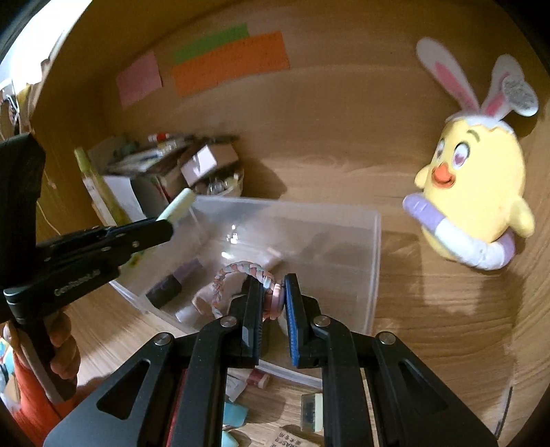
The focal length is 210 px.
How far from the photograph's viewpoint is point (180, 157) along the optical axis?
0.957 feet

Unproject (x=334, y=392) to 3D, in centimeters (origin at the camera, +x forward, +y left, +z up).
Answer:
(4.2, -1.7, -4.4)

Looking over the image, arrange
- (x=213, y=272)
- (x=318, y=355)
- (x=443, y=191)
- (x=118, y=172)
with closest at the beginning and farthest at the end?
(x=318, y=355) < (x=443, y=191) < (x=213, y=272) < (x=118, y=172)

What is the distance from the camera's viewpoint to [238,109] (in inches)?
11.78

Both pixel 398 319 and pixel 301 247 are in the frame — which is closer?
pixel 398 319

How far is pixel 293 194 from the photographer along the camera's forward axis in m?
0.373

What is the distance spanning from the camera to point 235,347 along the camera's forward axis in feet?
0.218

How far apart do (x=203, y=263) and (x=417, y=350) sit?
0.281 meters

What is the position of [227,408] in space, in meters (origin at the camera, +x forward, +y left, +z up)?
(0.114, 0.033, -0.135)

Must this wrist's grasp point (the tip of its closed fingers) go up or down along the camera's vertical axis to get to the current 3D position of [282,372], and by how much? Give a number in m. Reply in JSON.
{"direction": "down", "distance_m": 0.047}

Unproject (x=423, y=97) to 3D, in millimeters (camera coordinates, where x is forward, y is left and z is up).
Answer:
(189, -206, 177)

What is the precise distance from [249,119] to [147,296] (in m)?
0.295

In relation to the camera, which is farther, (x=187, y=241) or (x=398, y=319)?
(x=187, y=241)

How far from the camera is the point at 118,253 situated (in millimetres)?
108

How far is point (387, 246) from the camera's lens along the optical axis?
24.3 cm

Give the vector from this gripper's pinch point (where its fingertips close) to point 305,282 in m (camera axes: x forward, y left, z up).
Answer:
(0.101, -0.037, -0.025)

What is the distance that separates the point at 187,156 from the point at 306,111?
19.0 cm

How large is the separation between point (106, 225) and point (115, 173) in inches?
4.91

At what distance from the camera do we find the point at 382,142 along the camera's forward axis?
0.858 feet

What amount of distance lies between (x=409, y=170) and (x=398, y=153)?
0.033 meters

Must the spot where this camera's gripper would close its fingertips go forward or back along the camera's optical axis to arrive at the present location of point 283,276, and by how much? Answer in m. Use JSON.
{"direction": "forward", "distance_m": 0.112}

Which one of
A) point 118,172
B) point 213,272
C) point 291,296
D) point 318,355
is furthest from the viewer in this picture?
point 118,172

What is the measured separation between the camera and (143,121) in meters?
0.359

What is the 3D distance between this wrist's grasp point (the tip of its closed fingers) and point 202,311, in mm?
115

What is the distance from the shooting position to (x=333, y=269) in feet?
0.774

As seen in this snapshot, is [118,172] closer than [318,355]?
No

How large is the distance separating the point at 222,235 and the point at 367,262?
0.663ft
